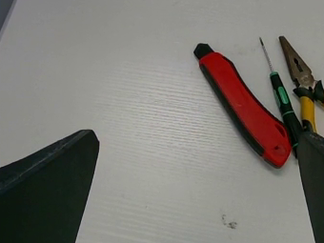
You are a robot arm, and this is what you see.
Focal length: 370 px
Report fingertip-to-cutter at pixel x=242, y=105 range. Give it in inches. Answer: 8.8
